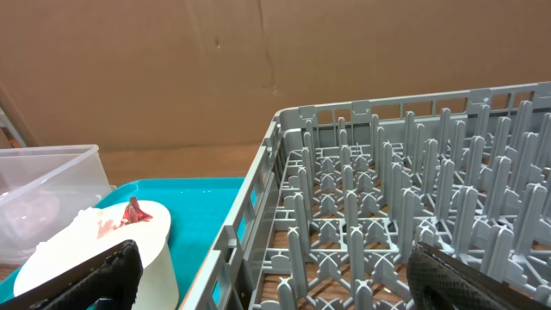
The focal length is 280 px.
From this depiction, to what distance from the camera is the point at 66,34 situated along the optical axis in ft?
2.104

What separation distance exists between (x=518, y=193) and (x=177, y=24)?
629 millimetres

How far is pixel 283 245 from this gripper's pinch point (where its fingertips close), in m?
0.263

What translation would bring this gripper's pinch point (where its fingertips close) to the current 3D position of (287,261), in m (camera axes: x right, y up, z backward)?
(0.016, -0.076, -0.194)

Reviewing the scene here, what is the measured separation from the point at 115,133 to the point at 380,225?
2.307 feet

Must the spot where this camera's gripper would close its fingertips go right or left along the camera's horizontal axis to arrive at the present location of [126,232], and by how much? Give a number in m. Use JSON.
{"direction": "left", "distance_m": 0.146}

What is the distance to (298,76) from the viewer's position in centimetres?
57.0

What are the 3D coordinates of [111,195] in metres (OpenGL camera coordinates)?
(-0.295, -0.075, -0.507)

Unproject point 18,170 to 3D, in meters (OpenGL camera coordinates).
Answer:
(-0.530, -0.036, -0.575)

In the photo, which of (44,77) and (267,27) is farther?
(44,77)

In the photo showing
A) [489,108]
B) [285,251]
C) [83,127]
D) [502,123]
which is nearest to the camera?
[285,251]

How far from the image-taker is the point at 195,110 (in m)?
0.658

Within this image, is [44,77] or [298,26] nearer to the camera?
[298,26]

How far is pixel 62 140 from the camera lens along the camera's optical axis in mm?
808

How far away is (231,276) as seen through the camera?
0.752 feet

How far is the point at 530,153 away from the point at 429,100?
0.176 meters

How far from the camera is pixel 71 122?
0.766 meters

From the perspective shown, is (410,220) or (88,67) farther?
(88,67)

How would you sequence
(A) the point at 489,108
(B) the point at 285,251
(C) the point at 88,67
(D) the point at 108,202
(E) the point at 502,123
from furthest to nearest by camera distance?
1. (C) the point at 88,67
2. (D) the point at 108,202
3. (A) the point at 489,108
4. (E) the point at 502,123
5. (B) the point at 285,251

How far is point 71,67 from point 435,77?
2.681 feet

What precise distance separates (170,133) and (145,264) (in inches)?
20.24

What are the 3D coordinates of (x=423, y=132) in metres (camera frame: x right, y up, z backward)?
(0.226, 0.033, -0.419)

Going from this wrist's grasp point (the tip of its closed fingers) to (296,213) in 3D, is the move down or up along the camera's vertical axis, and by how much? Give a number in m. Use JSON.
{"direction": "down", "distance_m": 0.026}

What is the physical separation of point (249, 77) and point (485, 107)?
42.6 cm

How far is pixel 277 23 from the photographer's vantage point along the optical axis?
533 mm

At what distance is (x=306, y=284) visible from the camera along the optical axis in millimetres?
258

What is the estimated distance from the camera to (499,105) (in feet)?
1.515
